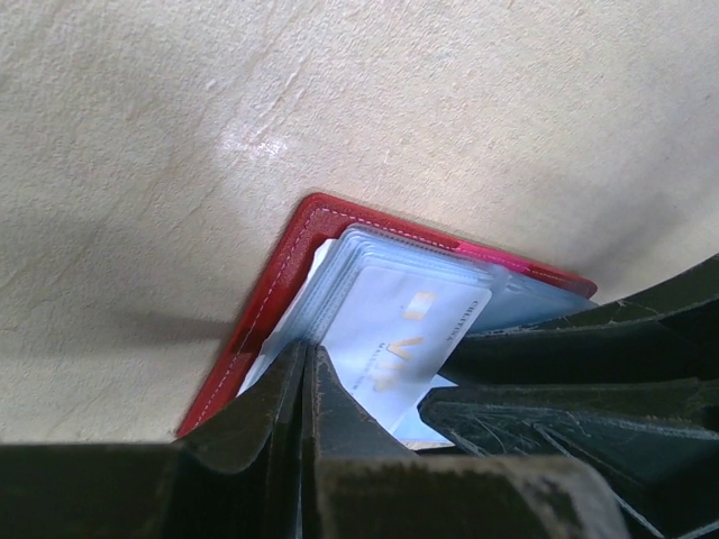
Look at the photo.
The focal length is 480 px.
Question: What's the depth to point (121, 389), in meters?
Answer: It's about 0.136 m away.

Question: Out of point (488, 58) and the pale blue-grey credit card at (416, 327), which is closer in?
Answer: The nearer one is point (488, 58).

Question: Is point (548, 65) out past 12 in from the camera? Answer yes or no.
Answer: no

